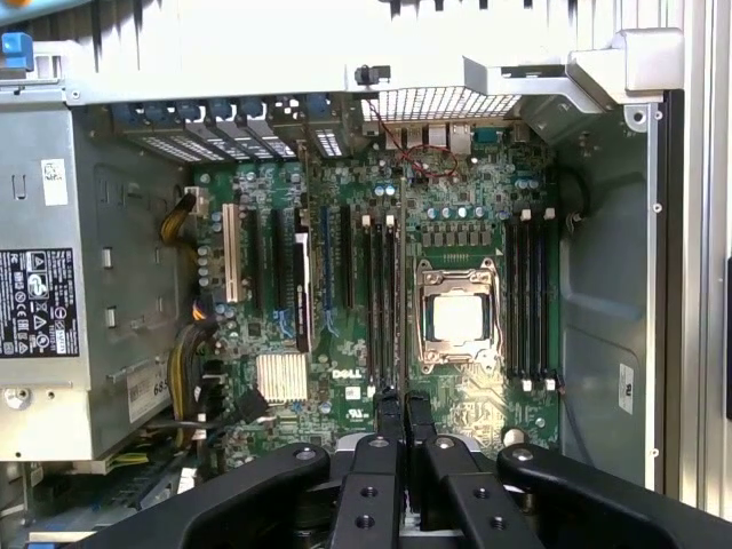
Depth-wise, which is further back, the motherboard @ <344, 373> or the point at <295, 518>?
the motherboard @ <344, 373>
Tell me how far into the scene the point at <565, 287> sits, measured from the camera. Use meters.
approx. 0.388 m
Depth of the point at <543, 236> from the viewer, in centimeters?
approx. 38.9 cm
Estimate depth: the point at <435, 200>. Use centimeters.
approx. 39.5 cm
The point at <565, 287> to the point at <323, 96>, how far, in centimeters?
approx. 26.0 cm
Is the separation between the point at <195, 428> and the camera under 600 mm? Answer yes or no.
yes
